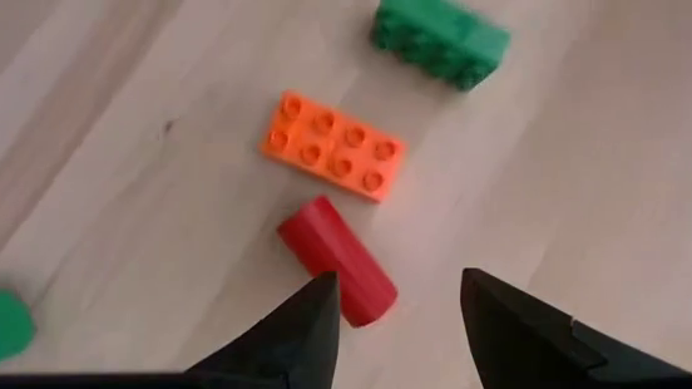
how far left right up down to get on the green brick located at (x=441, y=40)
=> To point right at the green brick located at (x=441, y=40), I need to shift 28 millimeters to the right and 70 millimeters up.
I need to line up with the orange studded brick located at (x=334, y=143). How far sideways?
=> The left-right offset of the orange studded brick located at (x=334, y=143) with respect to the end effector is 23 millimeters to the left.
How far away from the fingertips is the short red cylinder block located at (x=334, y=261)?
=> Distance from the fingertips to the short red cylinder block located at (x=334, y=261): 80 millimeters.
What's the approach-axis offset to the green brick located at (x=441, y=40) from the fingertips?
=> Looking down the gripper's axis, the fingertips are behind the green brick located at (x=441, y=40) by 114 millimeters.
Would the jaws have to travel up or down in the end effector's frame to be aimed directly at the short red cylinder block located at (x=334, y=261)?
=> To aim directly at the short red cylinder block located at (x=334, y=261), the end effector must shift, in its own frame, down.
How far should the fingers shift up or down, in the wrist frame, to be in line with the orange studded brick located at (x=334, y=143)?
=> The up/down offset of the orange studded brick located at (x=334, y=143) from the tool axis, in the end effector's frame, is 24 millimeters up.
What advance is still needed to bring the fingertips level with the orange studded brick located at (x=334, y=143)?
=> The forward distance from the fingertips along the tool axis to the orange studded brick located at (x=334, y=143) is 99 millimeters.
